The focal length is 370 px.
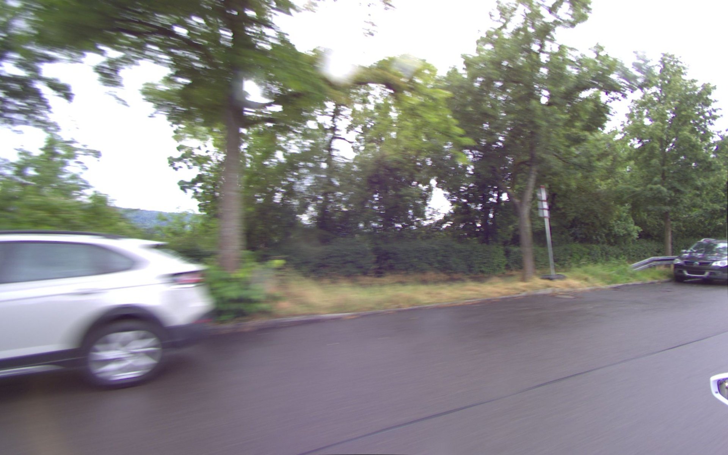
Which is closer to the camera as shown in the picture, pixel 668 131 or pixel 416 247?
pixel 416 247

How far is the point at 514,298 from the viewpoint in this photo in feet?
30.1

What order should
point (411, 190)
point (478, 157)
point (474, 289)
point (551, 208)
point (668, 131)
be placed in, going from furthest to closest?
point (551, 208), point (668, 131), point (411, 190), point (478, 157), point (474, 289)

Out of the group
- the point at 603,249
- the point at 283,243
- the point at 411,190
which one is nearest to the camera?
the point at 283,243

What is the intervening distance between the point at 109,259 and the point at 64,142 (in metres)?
14.9

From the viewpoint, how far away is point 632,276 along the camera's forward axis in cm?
1300

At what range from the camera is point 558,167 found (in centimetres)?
1189

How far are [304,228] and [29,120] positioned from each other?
24.0 ft

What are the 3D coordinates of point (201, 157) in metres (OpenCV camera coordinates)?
(-8.53, -3.61, 19.32)

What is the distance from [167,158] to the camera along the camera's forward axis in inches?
735

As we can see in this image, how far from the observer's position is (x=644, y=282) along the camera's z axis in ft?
42.4

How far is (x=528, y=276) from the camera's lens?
1110cm

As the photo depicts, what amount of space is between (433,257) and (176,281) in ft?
35.7

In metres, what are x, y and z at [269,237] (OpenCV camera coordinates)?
(-3.21, 0.24, 12.27)

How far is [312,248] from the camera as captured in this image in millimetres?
11517

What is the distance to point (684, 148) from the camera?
14.5 metres

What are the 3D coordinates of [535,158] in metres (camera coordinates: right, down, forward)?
(5.11, -2.08, 11.28)

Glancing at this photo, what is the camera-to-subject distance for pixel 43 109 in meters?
9.31

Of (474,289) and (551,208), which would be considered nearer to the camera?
(474,289)

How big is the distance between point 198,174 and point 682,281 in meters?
21.2

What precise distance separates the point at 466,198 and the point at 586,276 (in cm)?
644

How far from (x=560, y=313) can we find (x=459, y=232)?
8.73 m

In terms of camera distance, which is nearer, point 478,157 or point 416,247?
point 478,157
